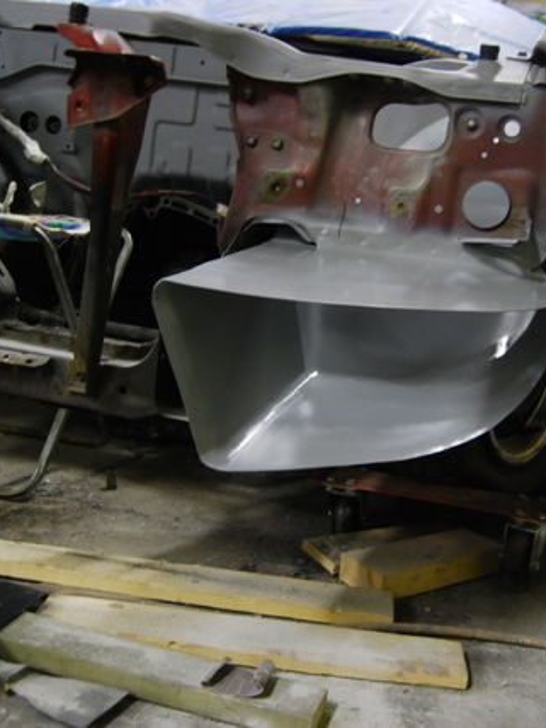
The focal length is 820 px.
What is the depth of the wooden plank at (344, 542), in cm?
114.1
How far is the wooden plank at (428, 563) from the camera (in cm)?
107.7
